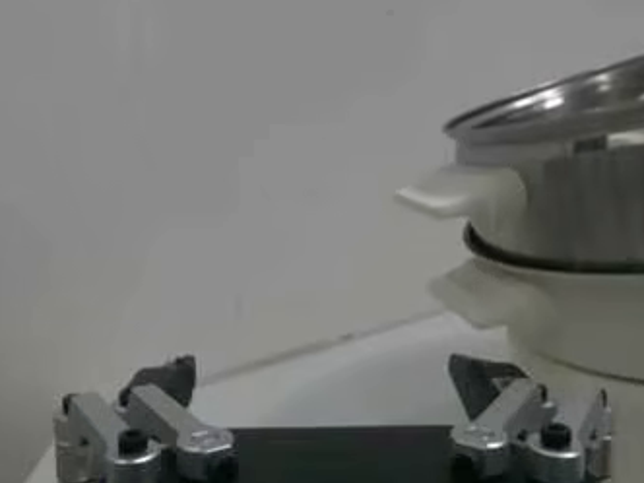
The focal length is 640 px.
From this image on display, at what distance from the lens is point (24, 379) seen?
0.665 meters

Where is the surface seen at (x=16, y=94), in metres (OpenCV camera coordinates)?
(-0.302, -0.145, 0.609)

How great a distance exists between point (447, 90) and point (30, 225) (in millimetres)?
457

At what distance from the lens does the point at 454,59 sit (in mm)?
679

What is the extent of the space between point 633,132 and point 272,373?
49.1cm

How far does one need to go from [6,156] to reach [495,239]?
500 millimetres

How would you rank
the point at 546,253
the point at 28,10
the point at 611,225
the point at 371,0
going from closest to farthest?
the point at 611,225
the point at 546,253
the point at 28,10
the point at 371,0

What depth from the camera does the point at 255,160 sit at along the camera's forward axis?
2.177 ft

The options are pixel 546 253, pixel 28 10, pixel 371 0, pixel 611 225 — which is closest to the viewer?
pixel 611 225

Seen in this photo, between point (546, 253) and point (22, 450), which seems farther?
point (22, 450)

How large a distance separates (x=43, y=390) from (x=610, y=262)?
23.35 inches

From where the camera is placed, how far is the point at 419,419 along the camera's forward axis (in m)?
0.510

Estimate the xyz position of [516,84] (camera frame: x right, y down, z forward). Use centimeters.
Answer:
(20.8, -16.9, 69.4)

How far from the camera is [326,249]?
2.282 feet

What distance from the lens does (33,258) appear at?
64.3cm

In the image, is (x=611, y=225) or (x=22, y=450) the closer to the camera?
(x=611, y=225)

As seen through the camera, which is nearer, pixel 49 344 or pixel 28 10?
pixel 28 10

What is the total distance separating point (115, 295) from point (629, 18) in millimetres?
624

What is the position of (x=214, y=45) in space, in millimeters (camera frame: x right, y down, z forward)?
(-109, -197, 634)

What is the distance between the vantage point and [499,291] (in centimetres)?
32.4

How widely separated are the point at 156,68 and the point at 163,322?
0.265 m

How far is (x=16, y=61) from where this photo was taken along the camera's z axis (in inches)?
23.72

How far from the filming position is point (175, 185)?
2.145ft
